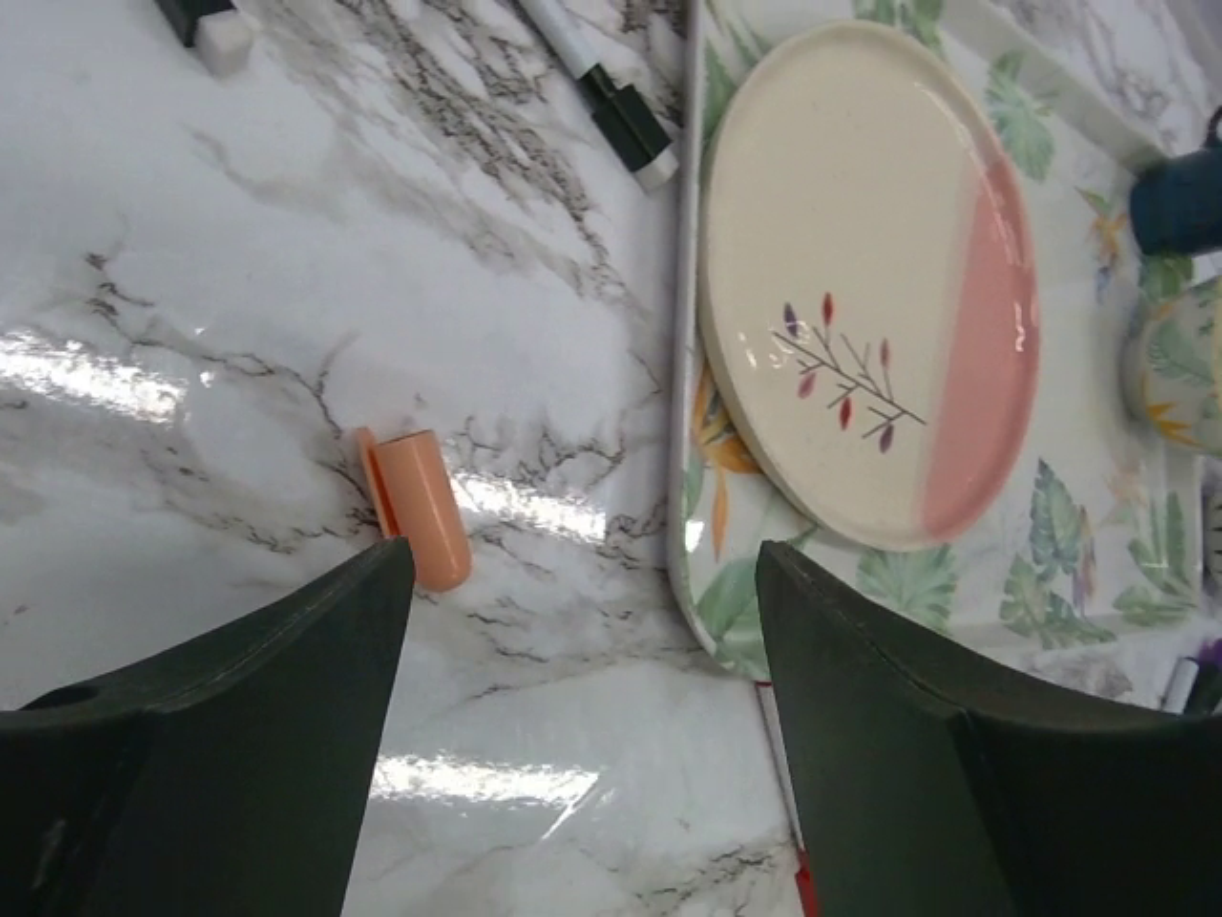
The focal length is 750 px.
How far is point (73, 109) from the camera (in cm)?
16.1
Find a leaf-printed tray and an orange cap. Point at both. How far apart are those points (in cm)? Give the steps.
Leaf-printed tray: at (1083, 554), depth ~ 41.5 cm
Orange cap: at (405, 469), depth ~ 18.1 cm
Gap across the image ~ 31.7 cm
Depth gap = 41.5 - 18.1 = 23.4 cm
Total distance = sqrt(gap across the image**2 + depth gap**2) = sqrt(31.7**2 + 23.4**2) = 39.4 cm
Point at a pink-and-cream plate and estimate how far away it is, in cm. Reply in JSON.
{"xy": [871, 329], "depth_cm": 29.7}
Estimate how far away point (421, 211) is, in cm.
20.6
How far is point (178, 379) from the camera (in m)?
0.171
